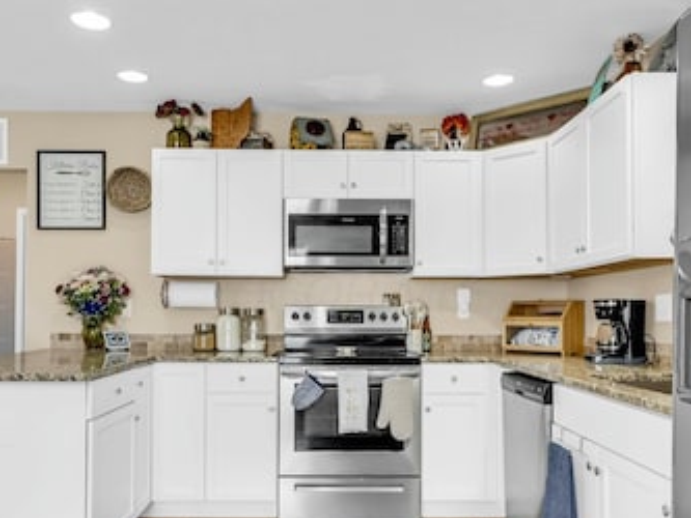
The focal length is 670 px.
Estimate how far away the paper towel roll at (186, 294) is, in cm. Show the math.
Endpoints: (160, 293), (218, 294)
Actual size ≈ 36.5 cm
Size in pixels = sqrt((218 - 160)^2 + (294 - 293)^2) = 58 px
Depth = focal length * actual size / size in pixels = 670 * 36.5 / 58 = 421.6 cm
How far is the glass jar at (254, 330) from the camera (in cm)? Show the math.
Endpoints: (254, 308), (254, 352)
Actual size ≈ 27.2 cm
Size in pixels = 352 - 308 = 44 px
Depth = focal length * actual size / size in pixels = 670 * 27.2 / 44 = 414.2 cm
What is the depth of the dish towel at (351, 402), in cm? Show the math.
Endpoints: (351, 370), (352, 434)
Actual size ≈ 33.0 cm
Size in pixels = sqrt((352 - 351)^2 + (434 - 370)^2) = 64 px
Depth = focal length * actual size / size in pixels = 670 * 33.0 / 64 = 345.5 cm
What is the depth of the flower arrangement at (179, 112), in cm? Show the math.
Endpoints: (155, 108), (206, 116)
Actual size ≈ 31.2 cm
Size in pixels = sqrt((206 - 155)^2 + (116 - 108)^2) = 52 px
Depth = focal length * actual size / size in pixels = 670 * 31.2 / 52 = 402.0 cm
